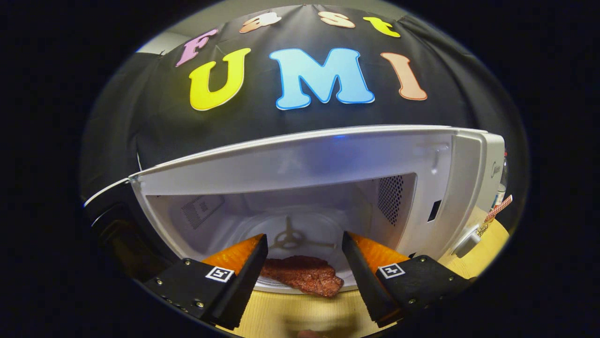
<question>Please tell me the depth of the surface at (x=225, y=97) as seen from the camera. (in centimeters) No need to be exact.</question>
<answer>45 cm</answer>
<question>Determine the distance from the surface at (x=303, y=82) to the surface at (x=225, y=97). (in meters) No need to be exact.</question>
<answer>0.29 m</answer>
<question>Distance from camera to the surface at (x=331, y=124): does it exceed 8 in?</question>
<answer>Yep</answer>
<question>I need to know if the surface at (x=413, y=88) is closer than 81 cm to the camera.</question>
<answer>Yep</answer>
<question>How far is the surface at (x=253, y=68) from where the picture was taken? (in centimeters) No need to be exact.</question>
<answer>41 cm</answer>
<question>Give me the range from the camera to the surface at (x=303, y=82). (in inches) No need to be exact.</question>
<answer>17 in</answer>
